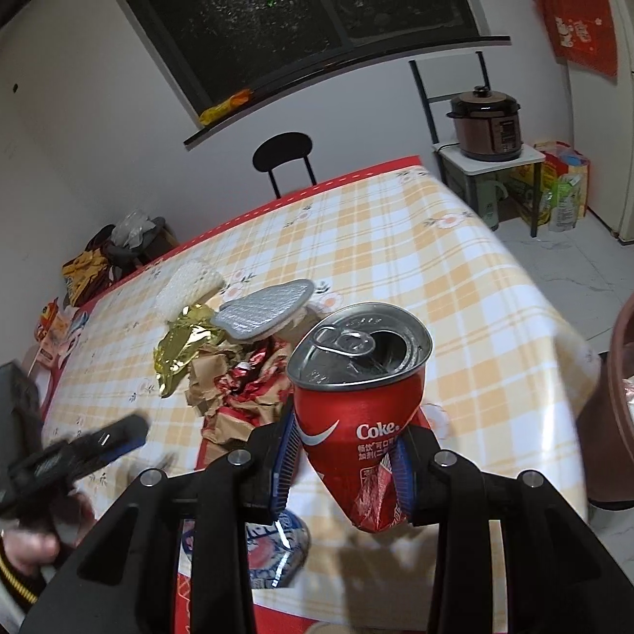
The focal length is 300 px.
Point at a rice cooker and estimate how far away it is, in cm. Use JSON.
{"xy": [485, 122], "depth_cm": 78.2}
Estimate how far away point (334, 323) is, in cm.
11.4
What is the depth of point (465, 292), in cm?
24.5
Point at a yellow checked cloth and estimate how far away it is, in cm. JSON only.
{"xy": [390, 254], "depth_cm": 34.1}
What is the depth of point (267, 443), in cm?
8.6
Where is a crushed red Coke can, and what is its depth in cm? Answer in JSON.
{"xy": [358, 389], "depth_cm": 8.7}
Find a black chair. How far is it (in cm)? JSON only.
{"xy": [282, 151], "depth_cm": 92.9}
